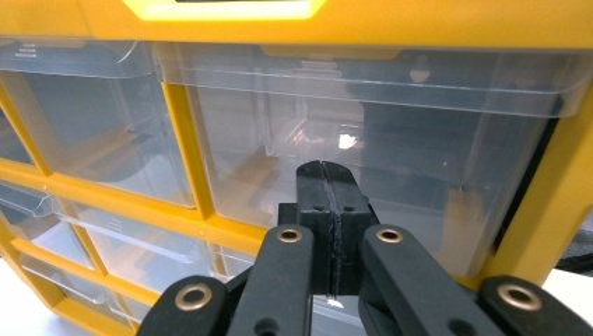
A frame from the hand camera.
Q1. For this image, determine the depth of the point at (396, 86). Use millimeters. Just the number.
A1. 75

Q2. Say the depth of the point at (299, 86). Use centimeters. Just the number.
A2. 8.5

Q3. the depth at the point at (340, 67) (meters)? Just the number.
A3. 0.079

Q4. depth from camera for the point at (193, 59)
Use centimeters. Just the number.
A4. 9.5

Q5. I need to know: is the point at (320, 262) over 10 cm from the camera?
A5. No.

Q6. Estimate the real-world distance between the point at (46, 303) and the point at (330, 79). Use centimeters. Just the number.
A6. 40.5

